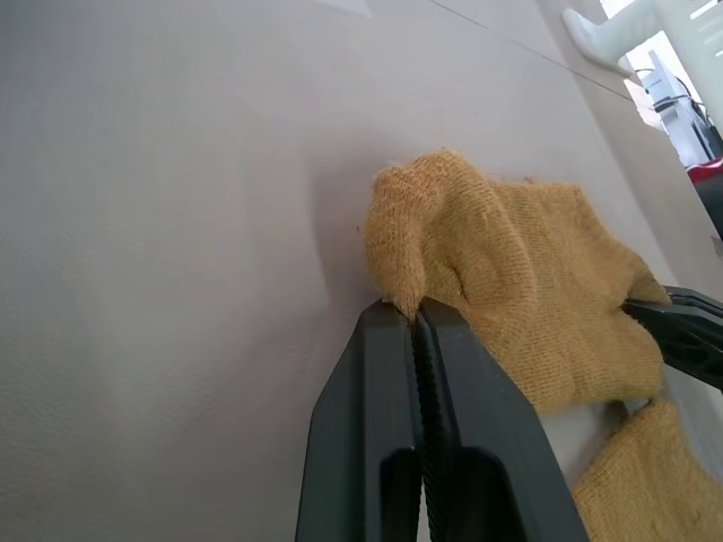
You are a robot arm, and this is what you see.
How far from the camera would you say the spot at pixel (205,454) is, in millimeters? 73
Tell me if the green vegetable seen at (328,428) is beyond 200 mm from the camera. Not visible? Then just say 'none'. none
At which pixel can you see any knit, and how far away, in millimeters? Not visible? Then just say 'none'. (520,294), 110 mm
